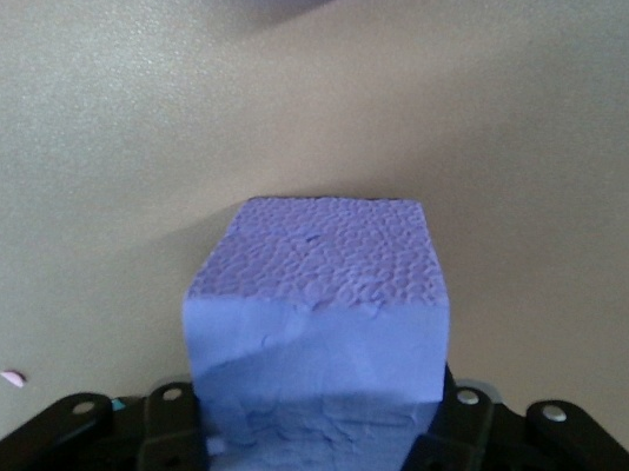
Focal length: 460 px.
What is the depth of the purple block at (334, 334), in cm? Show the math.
Real size ≈ 5.8 cm
Edges: (185, 333), (446, 335)
Size in the image = √((446 − 185)² + (335 − 333)²) = 261 px
Depth = focal length × real size ÷ size in the image = 460 × 5.8 ÷ 261 = 10.2 cm
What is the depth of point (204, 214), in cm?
15.2
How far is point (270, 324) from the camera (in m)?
0.10
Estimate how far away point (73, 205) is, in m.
0.15
